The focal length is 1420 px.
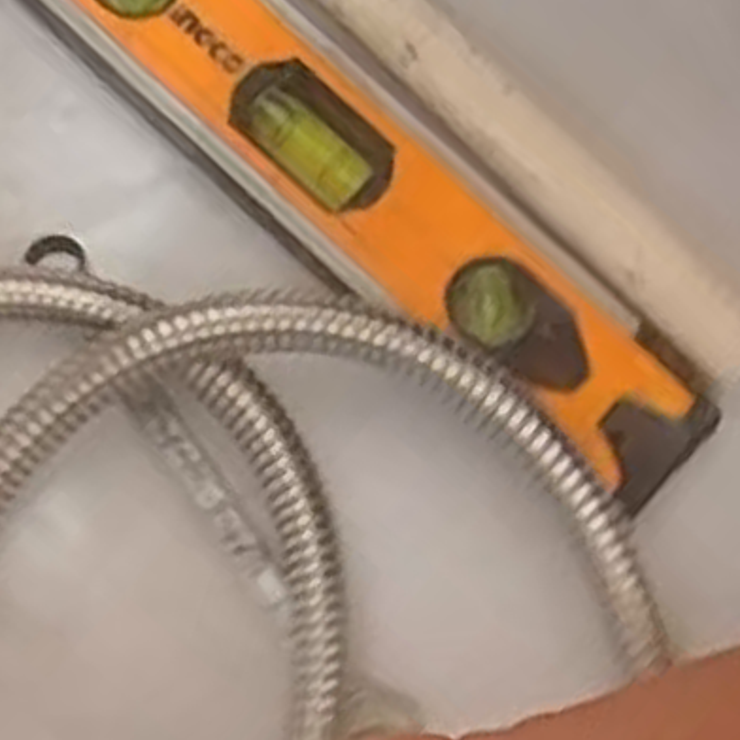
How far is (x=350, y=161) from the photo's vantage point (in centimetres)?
33.0

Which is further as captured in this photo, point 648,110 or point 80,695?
point 648,110

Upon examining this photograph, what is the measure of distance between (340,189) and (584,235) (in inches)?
2.22

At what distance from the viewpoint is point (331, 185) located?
331mm

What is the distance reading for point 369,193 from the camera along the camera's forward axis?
32.4cm

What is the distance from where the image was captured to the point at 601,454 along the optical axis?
31.0 cm

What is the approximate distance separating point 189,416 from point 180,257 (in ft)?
0.135

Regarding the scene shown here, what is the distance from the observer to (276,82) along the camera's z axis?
33.0 cm

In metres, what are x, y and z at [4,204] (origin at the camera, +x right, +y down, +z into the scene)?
(-0.084, -0.038, 0.330)

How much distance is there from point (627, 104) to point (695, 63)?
0.064 ft

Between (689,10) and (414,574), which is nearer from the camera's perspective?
(414,574)

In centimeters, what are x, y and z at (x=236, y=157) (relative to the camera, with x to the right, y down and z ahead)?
(-3.0, -4.7, 32.3)

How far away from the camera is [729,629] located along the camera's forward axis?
1.060ft

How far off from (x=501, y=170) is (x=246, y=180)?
0.057 meters

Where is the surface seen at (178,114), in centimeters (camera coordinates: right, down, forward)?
(-4.3, -5.7, 32.4)

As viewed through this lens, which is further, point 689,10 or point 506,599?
point 689,10

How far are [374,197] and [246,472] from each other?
2.70 inches

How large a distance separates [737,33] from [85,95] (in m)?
0.157

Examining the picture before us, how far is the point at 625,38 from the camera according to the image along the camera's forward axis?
13.85 inches

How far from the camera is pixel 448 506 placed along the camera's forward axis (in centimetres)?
32.1

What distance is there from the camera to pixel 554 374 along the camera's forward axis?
1.039ft
